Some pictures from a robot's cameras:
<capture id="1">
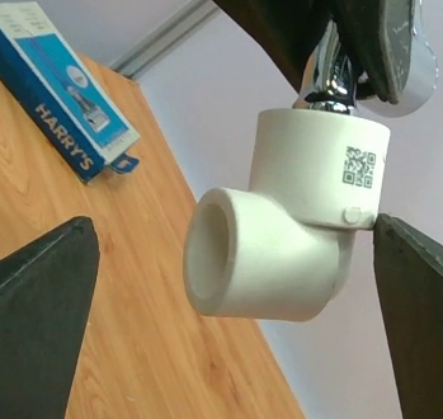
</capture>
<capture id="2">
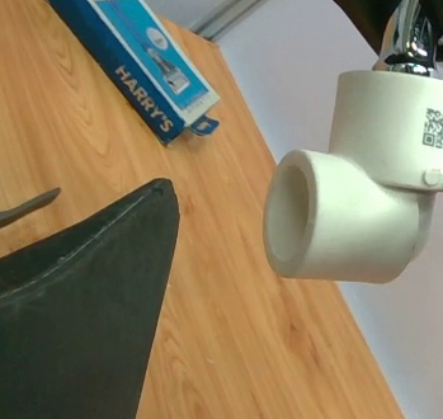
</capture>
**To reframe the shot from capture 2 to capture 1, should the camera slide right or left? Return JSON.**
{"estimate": "right"}

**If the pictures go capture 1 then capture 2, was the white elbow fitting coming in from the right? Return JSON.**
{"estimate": "no"}

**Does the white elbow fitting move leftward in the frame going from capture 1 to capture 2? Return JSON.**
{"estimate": "no"}

